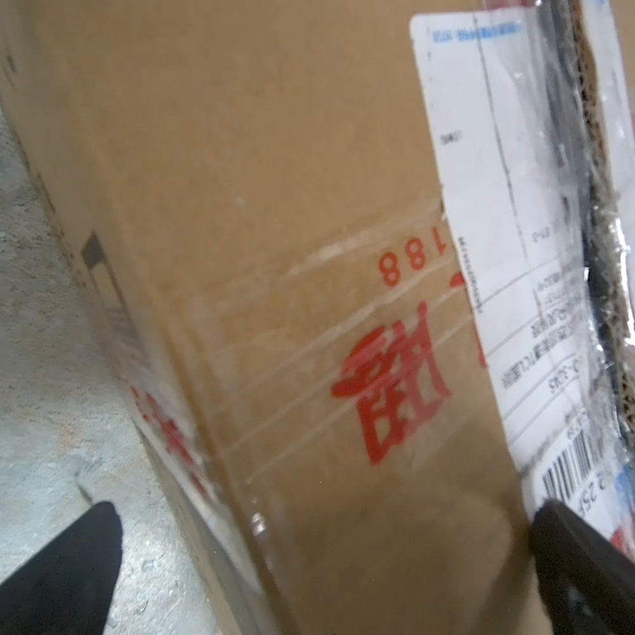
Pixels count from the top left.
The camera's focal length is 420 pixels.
- If the goal is to get the printed barcode at x=570, y=467 nearer the photo's vertical midline, should I tap its left or right side? Format: JSON
- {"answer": "right"}
- If the printed barcode at x=570, y=467 were slid right in the camera's view with the gripper held still, would the two get closer? Format: JSON
- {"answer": "no"}
